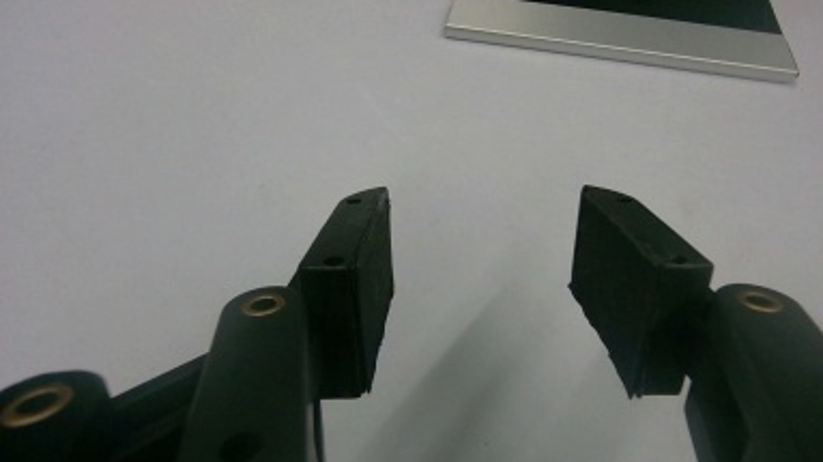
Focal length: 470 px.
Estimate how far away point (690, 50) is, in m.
0.219
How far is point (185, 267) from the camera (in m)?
0.145
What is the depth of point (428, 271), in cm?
14.7
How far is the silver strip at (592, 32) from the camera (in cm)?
22.3
